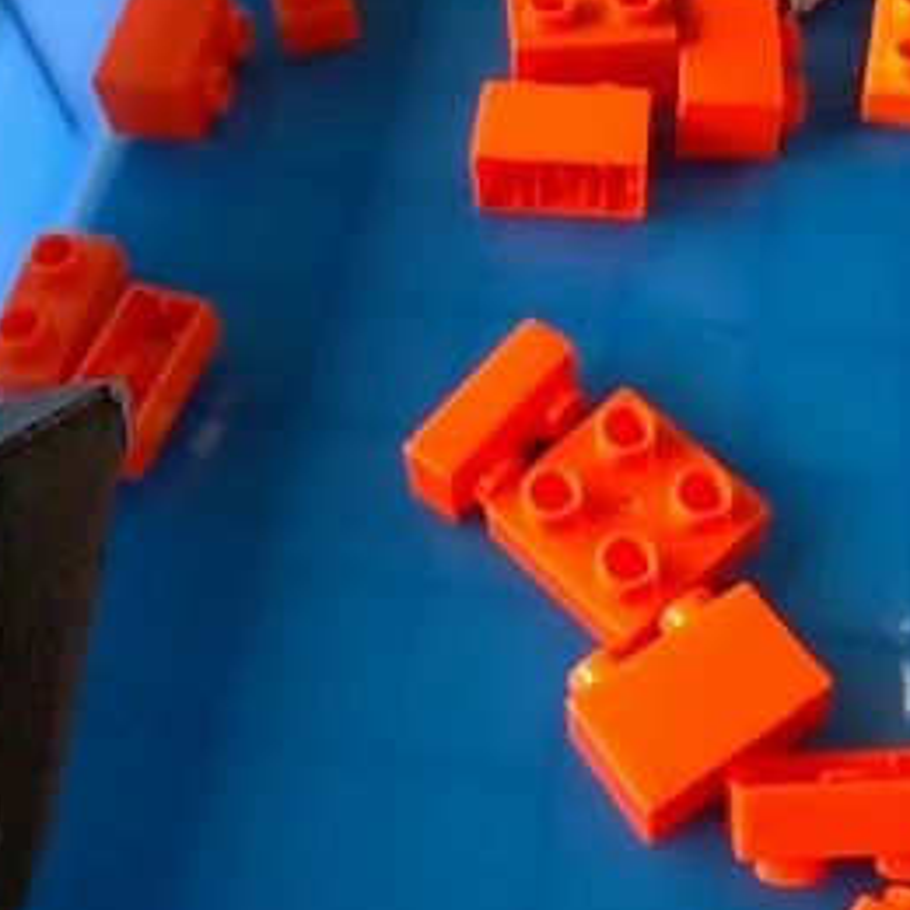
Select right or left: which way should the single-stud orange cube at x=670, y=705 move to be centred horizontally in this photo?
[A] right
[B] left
B

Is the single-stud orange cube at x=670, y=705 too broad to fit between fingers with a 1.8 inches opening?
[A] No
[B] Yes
A

